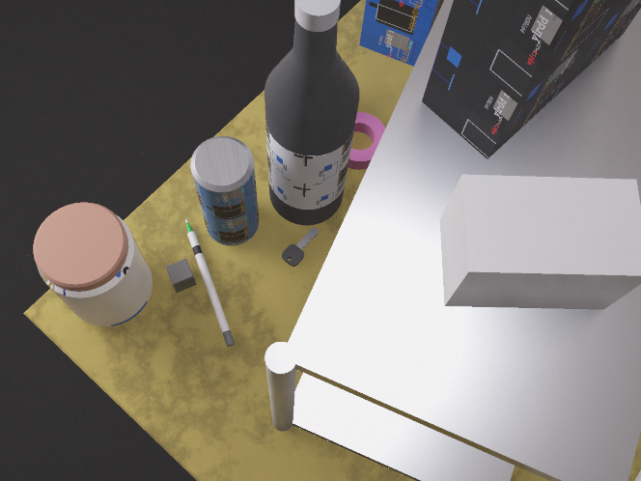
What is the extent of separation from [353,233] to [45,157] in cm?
117.8

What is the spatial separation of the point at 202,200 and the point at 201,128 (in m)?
0.898

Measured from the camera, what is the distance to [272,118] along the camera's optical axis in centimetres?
58.7

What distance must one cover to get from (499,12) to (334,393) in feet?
1.315

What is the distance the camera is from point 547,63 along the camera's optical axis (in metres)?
0.399

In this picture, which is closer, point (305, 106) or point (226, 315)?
point (305, 106)

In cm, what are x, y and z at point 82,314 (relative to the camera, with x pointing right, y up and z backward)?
(-21.2, -6.6, -66.7)

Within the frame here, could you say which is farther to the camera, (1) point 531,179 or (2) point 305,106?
(2) point 305,106

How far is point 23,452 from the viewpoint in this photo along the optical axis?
1.282m

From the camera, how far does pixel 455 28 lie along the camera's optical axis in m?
0.417

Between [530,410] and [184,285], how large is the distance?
383mm

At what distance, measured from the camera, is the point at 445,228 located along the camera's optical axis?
44.9cm

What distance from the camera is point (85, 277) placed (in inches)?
23.59

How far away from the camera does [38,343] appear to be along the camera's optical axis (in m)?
1.350

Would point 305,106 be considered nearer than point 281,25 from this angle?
Yes

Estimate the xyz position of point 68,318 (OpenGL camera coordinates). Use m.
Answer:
(-0.238, -0.073, -0.708)

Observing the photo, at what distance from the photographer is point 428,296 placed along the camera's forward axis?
1.473ft
